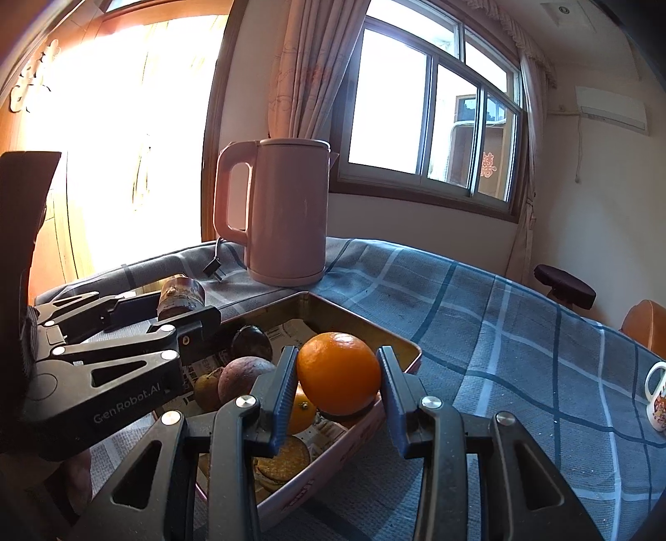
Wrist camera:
The large orange seen at (x=339, y=373) and the point at (x=179, y=258): distance? Use a full sentence.
=> Going straight from the large orange seen at (x=339, y=373) to the point at (x=179, y=258) covers 40.2 cm.
The point at (x=264, y=75) and the point at (x=451, y=173): distance? Use a full sentence.
=> Going straight from the point at (x=264, y=75) to the point at (x=451, y=173) covers 130.3 cm.
The point at (x=267, y=421) and the point at (x=430, y=174): distance? Use a full sentence.
=> Going straight from the point at (x=267, y=421) to the point at (x=430, y=174) covers 164.5 cm.
The point at (x=232, y=327) and the point at (x=469, y=282): distance? Use a full sentence.
=> Going straight from the point at (x=232, y=327) to the point at (x=469, y=282) covers 34.6 cm.
depth from camera for the large orange seen at (x=339, y=373)
Use a full sentence.
=> The camera is separated from the large orange seen at (x=339, y=373) by 9.4 cm.
Please report the distance between the lens and the point at (x=232, y=327). Use a full sentence.
=> In camera coordinates, the point at (x=232, y=327) has a depth of 21.9 cm.
So how far away from us is the point at (x=451, y=173) in this picture? Use a full sentence.
=> The depth at the point at (x=451, y=173) is 147.6 cm.
What's the depth to the point at (x=469, y=282)? Use a full sentence.
=> The camera sees the point at (x=469, y=282) at a depth of 36.9 cm.
